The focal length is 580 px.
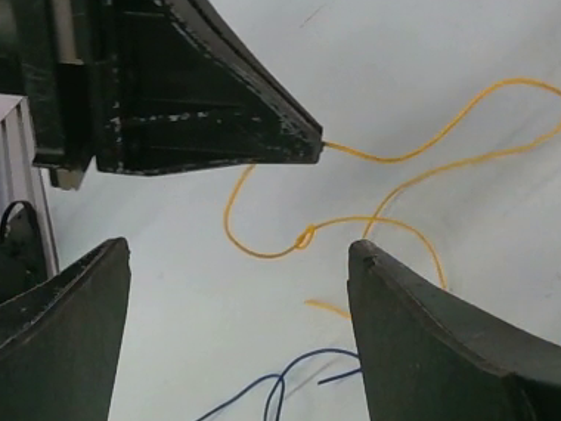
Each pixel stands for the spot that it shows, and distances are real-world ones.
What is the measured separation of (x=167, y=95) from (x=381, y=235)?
0.18 m

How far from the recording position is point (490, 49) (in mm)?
365

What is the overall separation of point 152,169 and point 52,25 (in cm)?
6.7

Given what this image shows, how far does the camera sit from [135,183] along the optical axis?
510 millimetres

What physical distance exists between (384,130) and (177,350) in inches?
8.01

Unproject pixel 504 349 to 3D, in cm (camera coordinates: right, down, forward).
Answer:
(3.0, 1.9, 8.1)

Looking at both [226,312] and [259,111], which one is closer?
[259,111]

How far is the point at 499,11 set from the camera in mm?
375

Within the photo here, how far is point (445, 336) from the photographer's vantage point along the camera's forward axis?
87 millimetres

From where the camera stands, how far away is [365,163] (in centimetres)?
38.0

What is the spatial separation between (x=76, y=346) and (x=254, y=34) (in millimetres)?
449

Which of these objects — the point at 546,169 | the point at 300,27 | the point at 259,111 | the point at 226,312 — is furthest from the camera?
the point at 300,27

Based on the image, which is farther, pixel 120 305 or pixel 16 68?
pixel 16 68

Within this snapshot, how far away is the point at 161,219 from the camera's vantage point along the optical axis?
1.533ft

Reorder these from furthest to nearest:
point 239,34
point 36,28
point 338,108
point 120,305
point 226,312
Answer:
point 239,34
point 338,108
point 226,312
point 36,28
point 120,305

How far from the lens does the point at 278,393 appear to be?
33.9cm

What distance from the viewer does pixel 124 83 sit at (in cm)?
20.0

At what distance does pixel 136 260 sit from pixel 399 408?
38.3 centimetres

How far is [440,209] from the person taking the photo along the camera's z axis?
1.101 ft

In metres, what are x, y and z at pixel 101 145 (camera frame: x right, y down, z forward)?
(-0.067, -0.024, 0.210)

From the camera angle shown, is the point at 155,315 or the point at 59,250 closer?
the point at 155,315

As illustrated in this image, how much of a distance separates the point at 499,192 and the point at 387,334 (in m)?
0.23

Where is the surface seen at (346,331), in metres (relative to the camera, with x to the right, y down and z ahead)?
(0.037, 0.068, 0.334)
